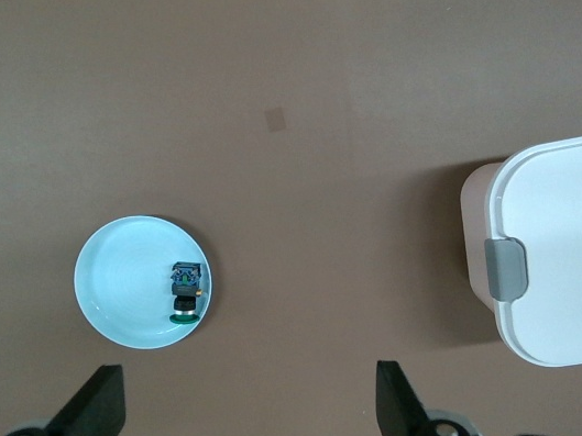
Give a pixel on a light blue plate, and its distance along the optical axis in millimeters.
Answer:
(118,280), 581 millimeters

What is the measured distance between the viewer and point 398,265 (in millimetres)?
589

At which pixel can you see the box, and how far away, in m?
(561, 260), 0.431 m

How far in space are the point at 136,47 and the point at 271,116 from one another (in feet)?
0.639

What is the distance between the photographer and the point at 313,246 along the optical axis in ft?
1.911

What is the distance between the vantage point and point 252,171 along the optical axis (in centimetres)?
56.6

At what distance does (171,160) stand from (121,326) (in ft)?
0.789

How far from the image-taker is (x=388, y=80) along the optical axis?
553mm

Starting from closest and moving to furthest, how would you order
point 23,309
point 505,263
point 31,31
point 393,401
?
point 393,401, point 505,263, point 31,31, point 23,309

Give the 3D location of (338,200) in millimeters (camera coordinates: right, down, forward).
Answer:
(63, -24, 574)

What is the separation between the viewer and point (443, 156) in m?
0.569

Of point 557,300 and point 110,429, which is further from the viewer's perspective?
point 557,300

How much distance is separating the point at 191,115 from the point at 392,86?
0.867ft

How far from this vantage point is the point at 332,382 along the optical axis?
0.612m

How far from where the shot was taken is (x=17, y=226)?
569 mm

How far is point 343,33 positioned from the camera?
1.782ft

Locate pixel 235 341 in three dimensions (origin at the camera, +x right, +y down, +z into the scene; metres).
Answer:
(-0.077, 0.173, 0.599)

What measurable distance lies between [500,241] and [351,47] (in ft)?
0.981

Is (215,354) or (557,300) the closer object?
(557,300)
